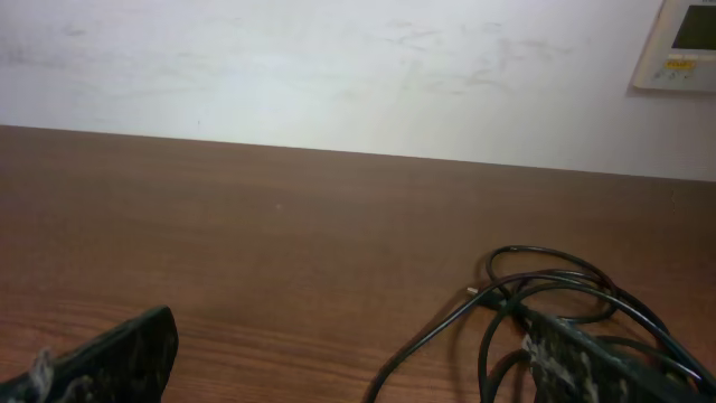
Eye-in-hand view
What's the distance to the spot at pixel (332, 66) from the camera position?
about 57.0 centimetres

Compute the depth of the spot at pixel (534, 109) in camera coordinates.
about 56.3 centimetres

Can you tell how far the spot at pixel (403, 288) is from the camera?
about 35.1 centimetres

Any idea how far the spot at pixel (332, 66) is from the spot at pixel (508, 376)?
about 47.9 centimetres

